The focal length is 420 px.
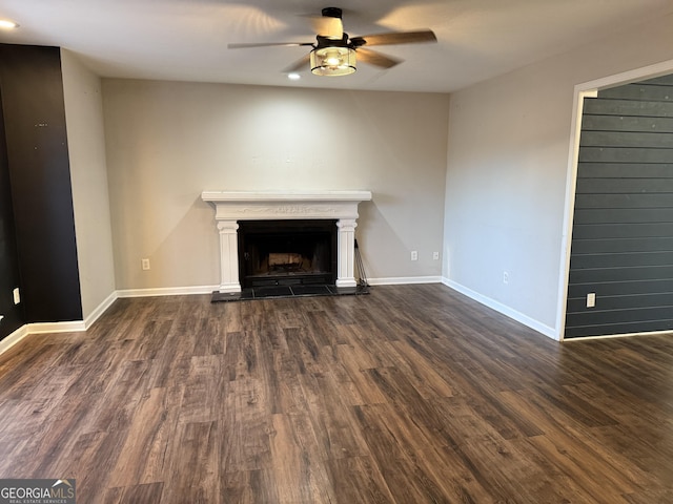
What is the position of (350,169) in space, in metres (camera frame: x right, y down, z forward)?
(0.18, -1.06, 5.39)

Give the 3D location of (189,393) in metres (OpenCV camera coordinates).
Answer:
(-0.96, 0.92, 2.75)

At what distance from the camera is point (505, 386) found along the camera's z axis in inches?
113

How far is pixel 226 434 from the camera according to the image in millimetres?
2309

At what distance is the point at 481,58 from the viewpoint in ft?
12.3

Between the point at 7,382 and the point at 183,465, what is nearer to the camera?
the point at 183,465

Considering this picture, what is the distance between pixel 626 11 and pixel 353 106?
3085 millimetres

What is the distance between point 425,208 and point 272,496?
4.39m

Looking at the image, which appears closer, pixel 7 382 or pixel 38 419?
pixel 38 419

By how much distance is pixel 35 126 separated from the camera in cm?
353

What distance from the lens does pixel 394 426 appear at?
239 centimetres

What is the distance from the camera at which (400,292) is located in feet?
17.3

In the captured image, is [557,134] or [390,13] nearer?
[390,13]

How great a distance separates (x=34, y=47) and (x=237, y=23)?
6.22 feet

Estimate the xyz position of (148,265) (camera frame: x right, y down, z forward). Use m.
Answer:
(-2.23, 0.16, 5.01)

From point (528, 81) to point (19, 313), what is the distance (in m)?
5.05

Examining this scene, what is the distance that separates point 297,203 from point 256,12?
2.56 m

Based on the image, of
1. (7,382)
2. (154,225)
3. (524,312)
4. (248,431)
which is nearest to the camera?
(248,431)

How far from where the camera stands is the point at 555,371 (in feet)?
10.2

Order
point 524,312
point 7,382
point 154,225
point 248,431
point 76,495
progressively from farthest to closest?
point 154,225
point 524,312
point 7,382
point 248,431
point 76,495

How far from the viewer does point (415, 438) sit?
2.28 m

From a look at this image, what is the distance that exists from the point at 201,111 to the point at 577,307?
4.43 metres

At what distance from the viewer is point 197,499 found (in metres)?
1.83
